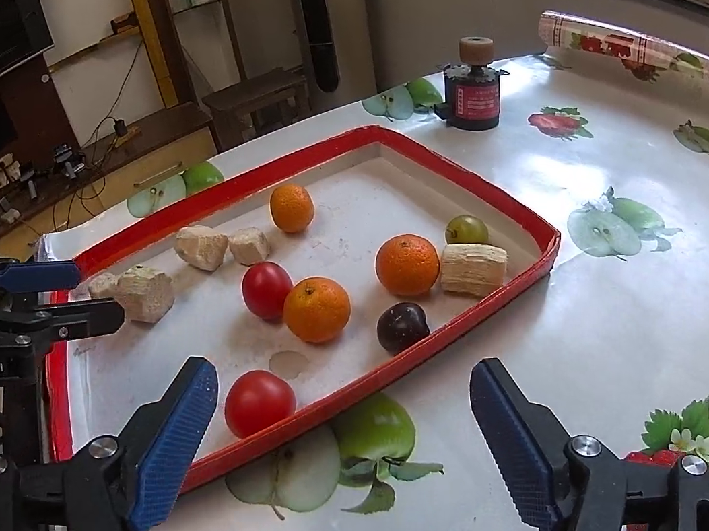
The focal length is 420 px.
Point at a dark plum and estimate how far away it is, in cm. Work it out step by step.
Pixel: (402, 327)
Endpoints: (378, 340), (424, 312)
Apparent size = √((424 - 378)² + (340 - 312)²) = 54 px
Physical size ≈ 2.7 cm
Distance = focal length · physical size / apparent size = 420 · 2.7 / 54 = 21.0 cm
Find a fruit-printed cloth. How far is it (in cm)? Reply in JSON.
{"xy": [668, 329], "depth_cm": 18.7}
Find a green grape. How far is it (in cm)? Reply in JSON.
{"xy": [467, 229], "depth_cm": 24.3}
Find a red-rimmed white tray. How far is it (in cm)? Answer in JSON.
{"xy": [487, 306], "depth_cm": 19.7}
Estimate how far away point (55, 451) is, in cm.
14.9
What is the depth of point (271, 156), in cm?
37.7
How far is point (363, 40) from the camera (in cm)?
187.2
